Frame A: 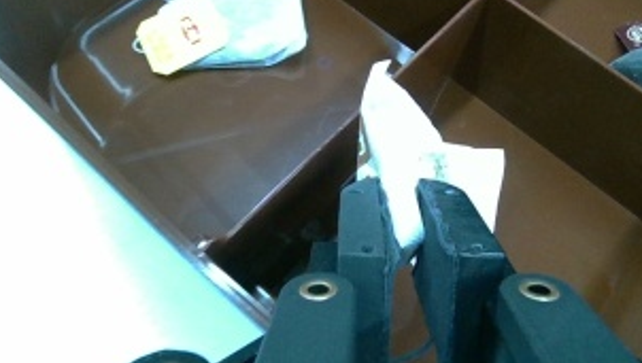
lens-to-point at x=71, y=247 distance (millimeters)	164
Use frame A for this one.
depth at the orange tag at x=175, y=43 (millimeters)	184
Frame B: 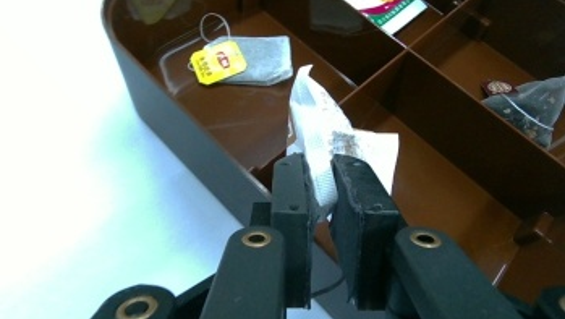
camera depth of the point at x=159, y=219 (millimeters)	185
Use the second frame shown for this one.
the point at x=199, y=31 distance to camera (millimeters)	240
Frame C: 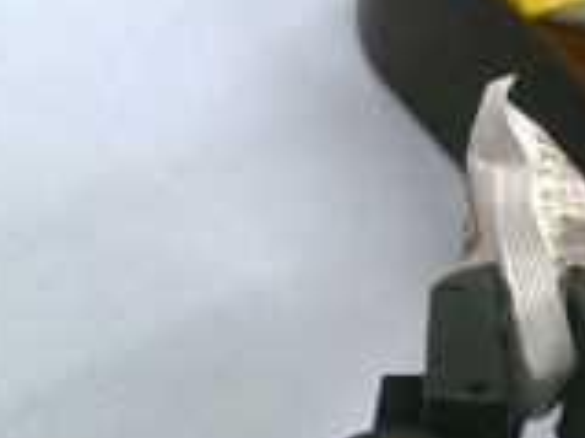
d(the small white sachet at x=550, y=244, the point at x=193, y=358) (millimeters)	113
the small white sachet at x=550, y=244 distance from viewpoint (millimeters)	97
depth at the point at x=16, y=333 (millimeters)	196
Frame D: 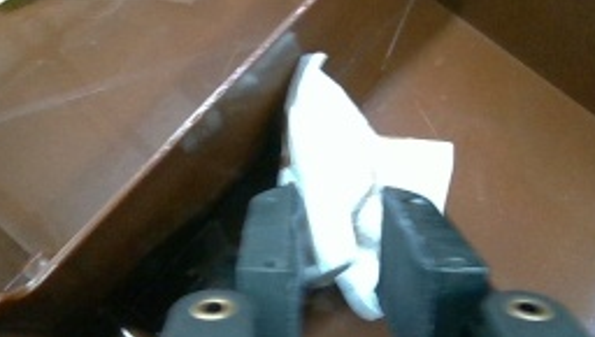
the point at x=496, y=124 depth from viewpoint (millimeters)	132
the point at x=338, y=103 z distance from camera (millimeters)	98
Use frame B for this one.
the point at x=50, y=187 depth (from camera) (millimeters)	185
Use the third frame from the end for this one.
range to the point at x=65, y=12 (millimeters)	244
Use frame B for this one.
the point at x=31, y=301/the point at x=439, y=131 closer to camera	point at x=31, y=301
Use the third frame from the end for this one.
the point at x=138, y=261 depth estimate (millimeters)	174
